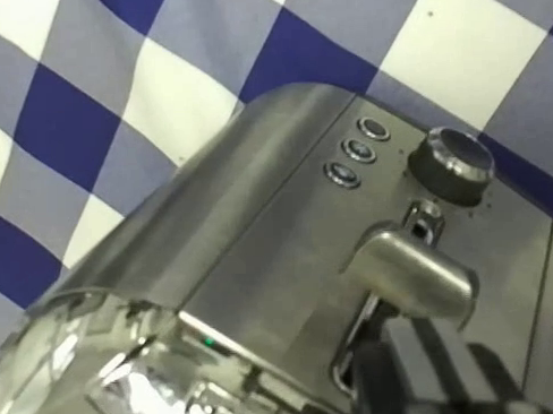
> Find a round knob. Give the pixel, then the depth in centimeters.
(452, 166), 26.6 centimetres
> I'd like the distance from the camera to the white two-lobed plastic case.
white two-lobed plastic case not visible
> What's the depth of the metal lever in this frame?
22.4 centimetres
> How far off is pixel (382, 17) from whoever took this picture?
31.6 centimetres
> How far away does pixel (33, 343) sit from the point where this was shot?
20.1 centimetres
